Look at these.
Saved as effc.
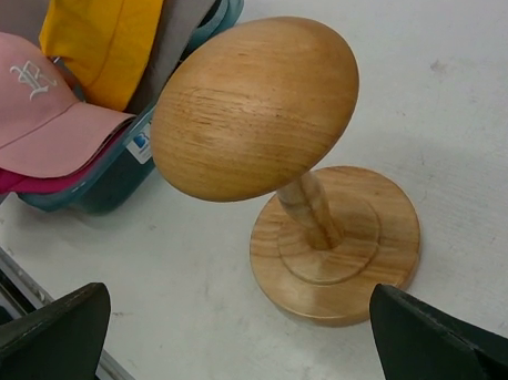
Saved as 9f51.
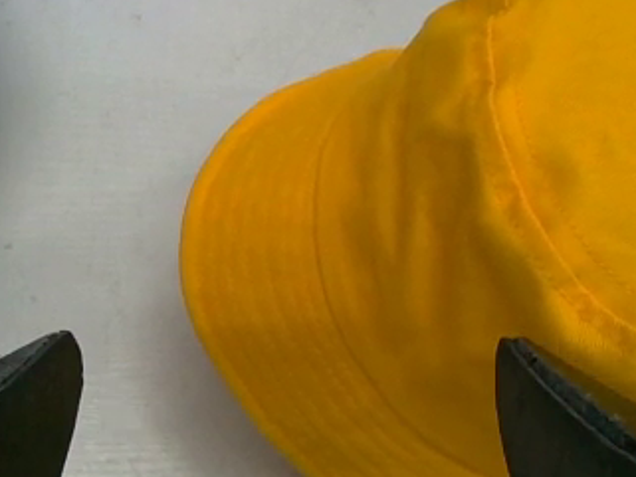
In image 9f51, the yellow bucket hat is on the right.
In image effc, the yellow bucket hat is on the left.
